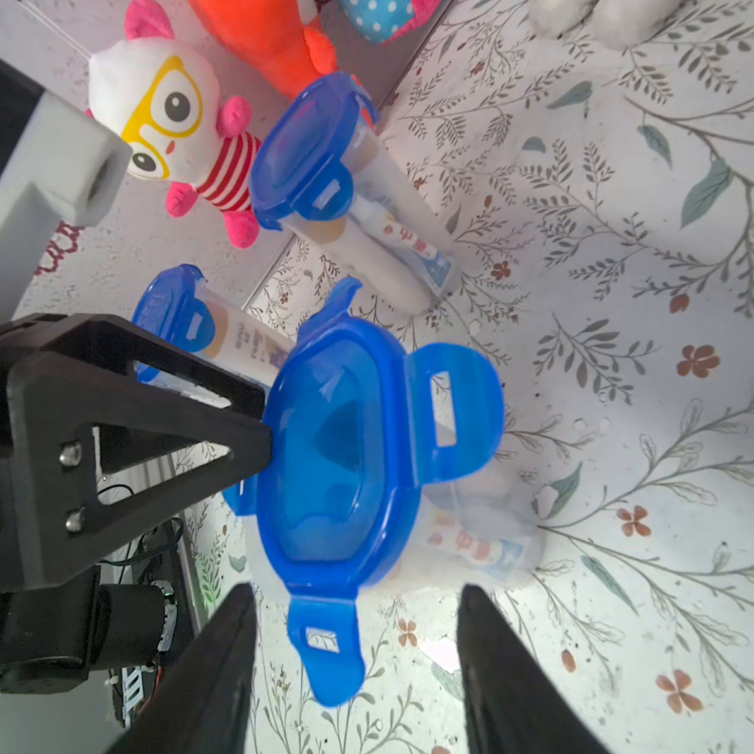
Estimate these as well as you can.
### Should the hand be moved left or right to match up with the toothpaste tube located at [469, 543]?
right

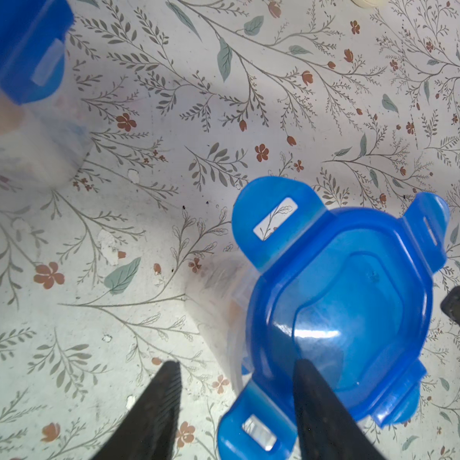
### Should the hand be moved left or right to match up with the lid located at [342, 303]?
right

